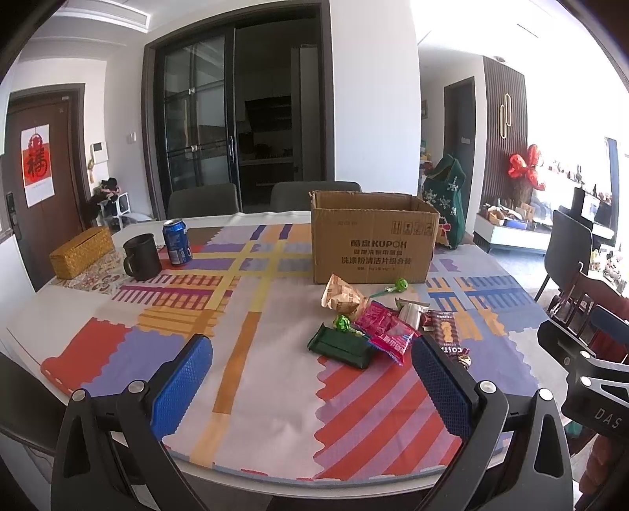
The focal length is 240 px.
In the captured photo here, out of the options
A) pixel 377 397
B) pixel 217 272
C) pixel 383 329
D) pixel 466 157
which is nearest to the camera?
pixel 377 397

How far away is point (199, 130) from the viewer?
1546 mm

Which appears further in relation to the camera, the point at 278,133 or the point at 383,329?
the point at 278,133

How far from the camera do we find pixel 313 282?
0.474 metres

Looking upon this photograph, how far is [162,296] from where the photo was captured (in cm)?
43.3

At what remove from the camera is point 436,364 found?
79 millimetres

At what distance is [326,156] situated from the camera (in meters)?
1.487

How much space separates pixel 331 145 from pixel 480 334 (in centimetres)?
145.9

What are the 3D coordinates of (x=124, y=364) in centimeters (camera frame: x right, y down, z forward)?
(-29.2, 15.1, 27.0)

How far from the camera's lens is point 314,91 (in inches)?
55.01

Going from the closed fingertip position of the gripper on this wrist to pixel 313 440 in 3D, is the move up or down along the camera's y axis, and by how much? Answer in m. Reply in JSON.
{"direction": "down", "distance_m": 0.145}

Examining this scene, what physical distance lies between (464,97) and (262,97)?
2.951 metres

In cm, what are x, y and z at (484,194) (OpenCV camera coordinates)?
(195.9, -82.3, 213.6)

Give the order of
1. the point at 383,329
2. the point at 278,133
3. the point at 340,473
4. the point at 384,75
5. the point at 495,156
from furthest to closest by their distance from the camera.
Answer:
1. the point at 278,133
2. the point at 495,156
3. the point at 384,75
4. the point at 383,329
5. the point at 340,473

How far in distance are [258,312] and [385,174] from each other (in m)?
1.463

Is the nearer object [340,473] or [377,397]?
[340,473]

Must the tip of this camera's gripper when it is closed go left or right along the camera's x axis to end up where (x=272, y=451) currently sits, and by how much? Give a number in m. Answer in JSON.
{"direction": "left", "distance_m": 0.040}

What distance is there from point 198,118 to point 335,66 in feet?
3.635

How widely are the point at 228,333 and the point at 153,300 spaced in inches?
8.34

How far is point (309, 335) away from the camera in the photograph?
348 millimetres

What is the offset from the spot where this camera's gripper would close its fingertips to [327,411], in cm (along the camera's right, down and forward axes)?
(1.8, 12.7, 10.5)

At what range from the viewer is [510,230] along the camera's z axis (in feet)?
6.148

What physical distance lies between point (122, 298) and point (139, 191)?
1.804m

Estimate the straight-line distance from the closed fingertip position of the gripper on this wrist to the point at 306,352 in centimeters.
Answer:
20.4

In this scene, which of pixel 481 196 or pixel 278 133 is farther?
pixel 278 133

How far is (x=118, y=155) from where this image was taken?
1.492m

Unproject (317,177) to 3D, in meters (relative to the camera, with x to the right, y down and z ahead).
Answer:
(0.047, -0.668, 1.719)
